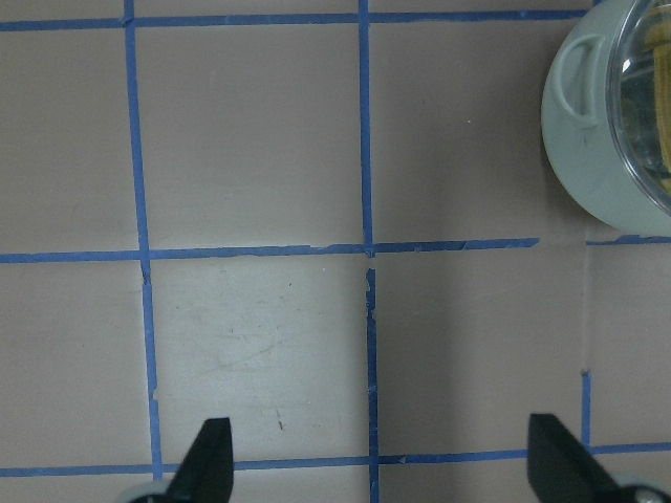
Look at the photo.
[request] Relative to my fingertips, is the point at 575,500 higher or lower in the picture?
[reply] The point at 575,500 is lower in the picture.
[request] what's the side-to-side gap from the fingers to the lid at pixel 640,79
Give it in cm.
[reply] 22 centimeters right, roughly.
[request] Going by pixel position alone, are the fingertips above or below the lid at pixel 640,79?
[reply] In the photo, the fingertips are below the lid at pixel 640,79.
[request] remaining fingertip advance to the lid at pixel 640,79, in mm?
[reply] Close to 235 millimeters.
